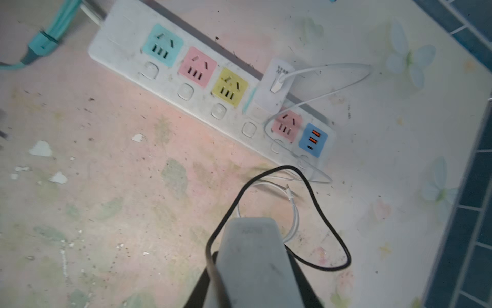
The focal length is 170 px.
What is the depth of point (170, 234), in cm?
22.8
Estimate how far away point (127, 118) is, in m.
0.217
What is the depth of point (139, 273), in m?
0.220
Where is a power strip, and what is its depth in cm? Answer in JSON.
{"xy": [146, 44], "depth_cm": 19.3}
